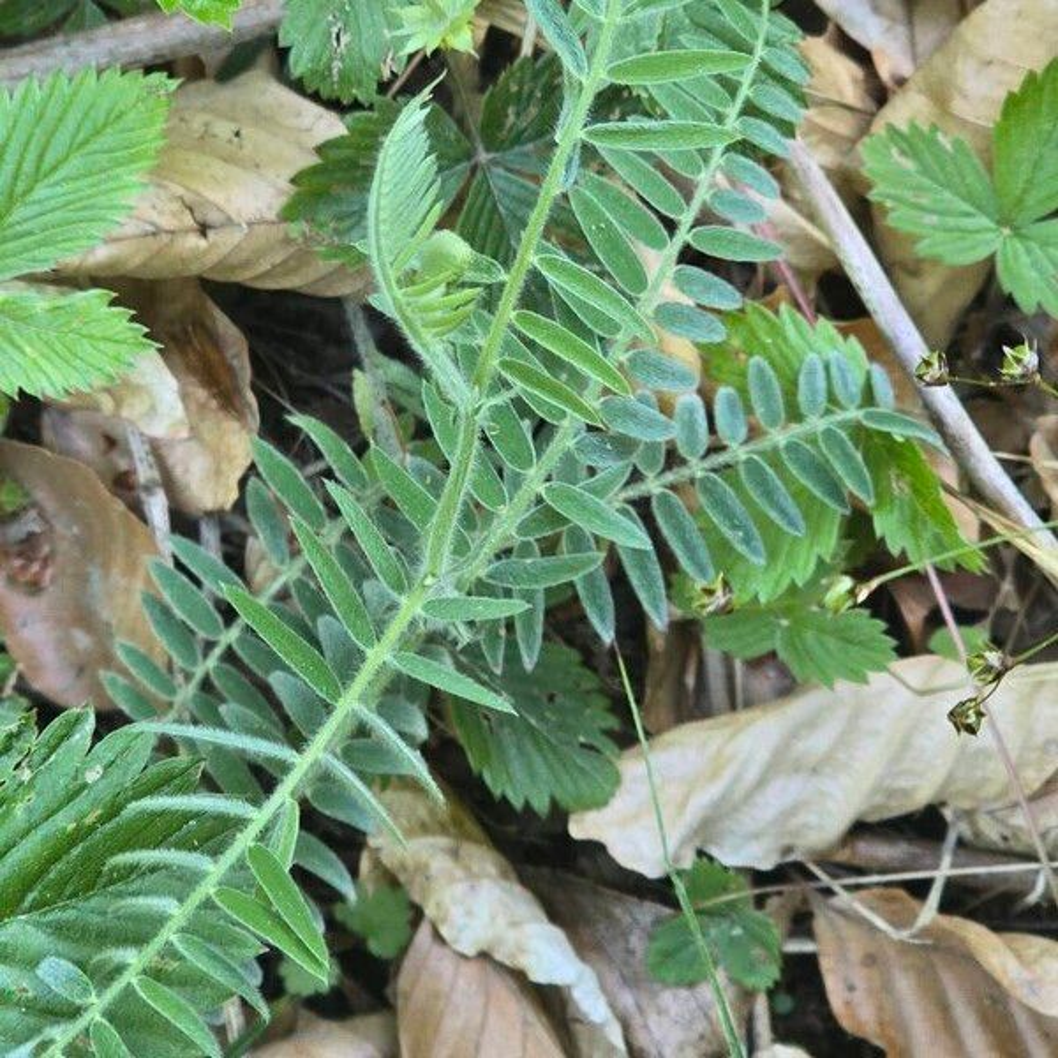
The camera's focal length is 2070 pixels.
**Question:** Depth estimate for the green leaflet near (542, 732), please. [mm]
**Answer:** The camera sees the green leaflet near (542, 732) at a depth of 358 millimetres.

**Question:** Depth estimate for the fallen leaf near (228, 194), please. [mm]
**Answer:** The camera sees the fallen leaf near (228, 194) at a depth of 356 millimetres.

**Question:** Depth estimate for the thin twig near (150, 489), please. [mm]
**Answer:** The camera sees the thin twig near (150, 489) at a depth of 367 millimetres.

**Question:** Depth estimate for the surface at (438, 314), please. [mm]
**Answer:** The camera sees the surface at (438, 314) at a depth of 251 millimetres.

**Question:** Depth estimate for the surface at (586, 762), please. [mm]
**Answer:** The camera sees the surface at (586, 762) at a depth of 361 millimetres.

**Question:** Depth estimate for the surface at (732, 845), please. [mm]
**Answer:** The camera sees the surface at (732, 845) at a depth of 373 millimetres.

